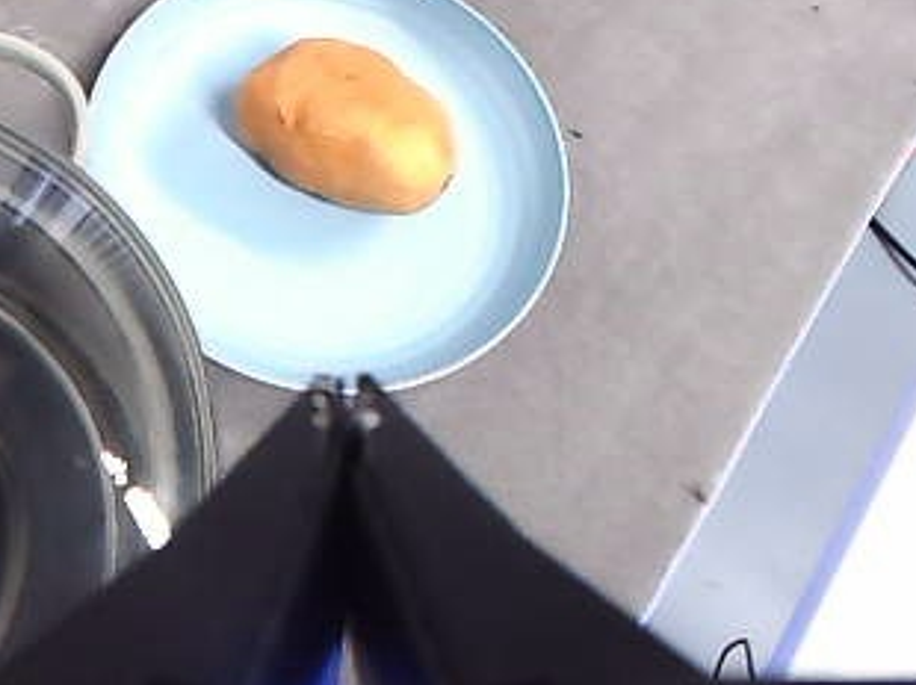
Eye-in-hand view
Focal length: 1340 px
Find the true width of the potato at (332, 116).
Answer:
roughly 6.1 cm
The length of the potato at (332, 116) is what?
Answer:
Around 9.0 cm long.
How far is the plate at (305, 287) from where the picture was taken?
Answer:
Estimated at 54.1 cm.
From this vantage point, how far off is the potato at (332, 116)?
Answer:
Depth: 51.9 cm.
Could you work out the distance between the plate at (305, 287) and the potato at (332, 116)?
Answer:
Somewhere around 7.3 cm.
